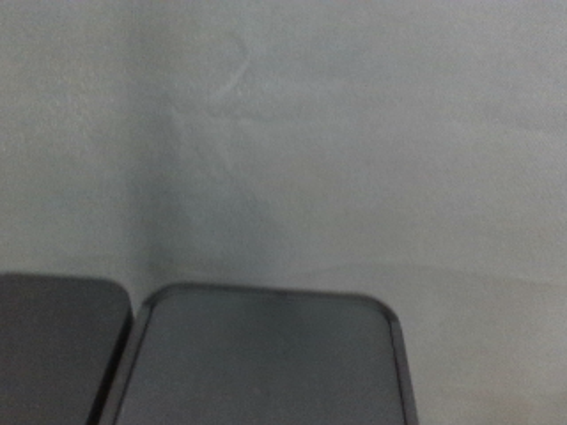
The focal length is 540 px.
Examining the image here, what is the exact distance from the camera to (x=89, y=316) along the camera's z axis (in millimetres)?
239

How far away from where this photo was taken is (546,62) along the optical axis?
1.197 feet

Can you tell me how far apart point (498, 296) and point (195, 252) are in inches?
10.02

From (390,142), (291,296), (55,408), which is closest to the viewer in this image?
(55,408)

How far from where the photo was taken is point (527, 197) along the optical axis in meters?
0.413

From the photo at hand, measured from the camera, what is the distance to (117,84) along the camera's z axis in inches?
14.02

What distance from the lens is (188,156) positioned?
37.4 centimetres

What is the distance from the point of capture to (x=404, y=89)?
14.50 inches

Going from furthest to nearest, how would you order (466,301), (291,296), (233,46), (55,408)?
(466,301) > (233,46) > (291,296) > (55,408)

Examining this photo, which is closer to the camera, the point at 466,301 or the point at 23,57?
the point at 23,57

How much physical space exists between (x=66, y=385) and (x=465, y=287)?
0.338 metres

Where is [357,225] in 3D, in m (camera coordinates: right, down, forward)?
(0.050, 0.011, 0.421)

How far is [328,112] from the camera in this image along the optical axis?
36.7 cm

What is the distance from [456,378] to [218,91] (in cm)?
34.2

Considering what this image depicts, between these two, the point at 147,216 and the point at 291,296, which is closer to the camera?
the point at 291,296

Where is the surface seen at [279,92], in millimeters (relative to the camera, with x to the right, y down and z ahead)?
(-9, -78, 355)

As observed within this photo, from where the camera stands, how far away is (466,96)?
0.375 meters

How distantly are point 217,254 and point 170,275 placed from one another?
0.044 meters

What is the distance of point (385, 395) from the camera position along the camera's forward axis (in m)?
0.217

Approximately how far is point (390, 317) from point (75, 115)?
9.93 inches

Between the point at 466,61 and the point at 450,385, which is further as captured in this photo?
the point at 450,385

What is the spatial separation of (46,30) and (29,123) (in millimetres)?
65

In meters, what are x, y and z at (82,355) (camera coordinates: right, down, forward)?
(-0.085, 0.058, 0.222)
